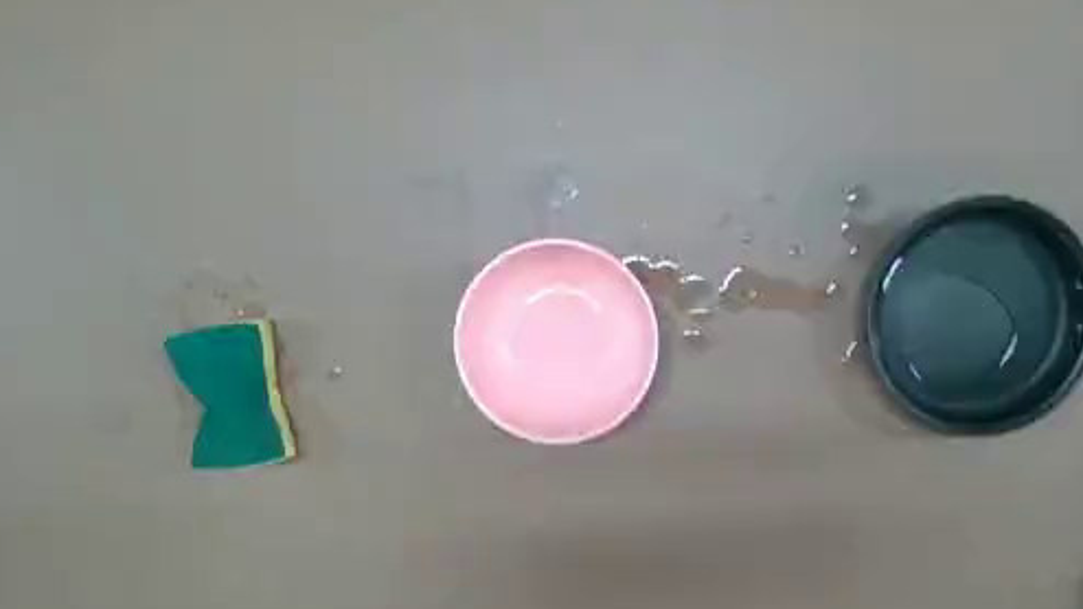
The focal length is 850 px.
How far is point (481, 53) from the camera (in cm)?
57.8
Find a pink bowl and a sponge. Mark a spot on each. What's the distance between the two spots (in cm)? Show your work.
Pink bowl: at (557, 323), depth ≈ 59.3 cm
Sponge: at (226, 362), depth ≈ 59.6 cm
Difference in the image plane ≈ 23.5 cm
Depth difference = 59.6 − 59.3 = 0.3 cm
Straight-line distance = √(difference in the image plane² + depth difference²) = √(23.5² + 0.3²) = 23.5 cm
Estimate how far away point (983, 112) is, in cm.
58.1
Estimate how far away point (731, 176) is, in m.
0.590
